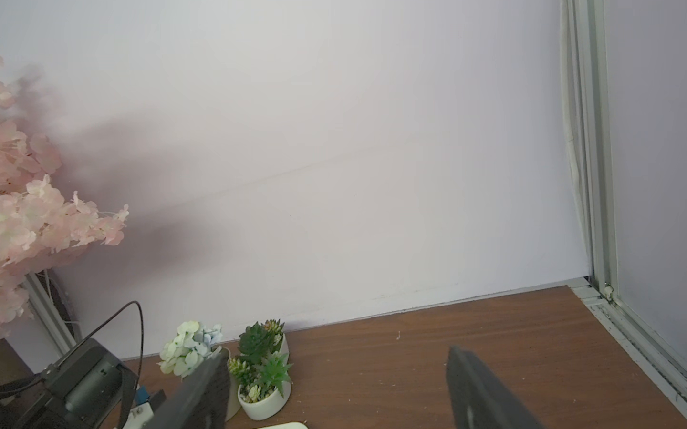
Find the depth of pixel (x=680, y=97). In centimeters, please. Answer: Approximately 35.4 cm
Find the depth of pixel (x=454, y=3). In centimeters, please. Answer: Approximately 46.0 cm
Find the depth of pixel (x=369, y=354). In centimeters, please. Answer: Approximately 55.4 cm
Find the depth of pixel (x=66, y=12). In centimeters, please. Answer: Approximately 51.3 cm
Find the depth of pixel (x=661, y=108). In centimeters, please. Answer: Approximately 38.0 cm
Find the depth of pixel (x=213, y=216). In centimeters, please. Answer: Approximately 63.1 cm
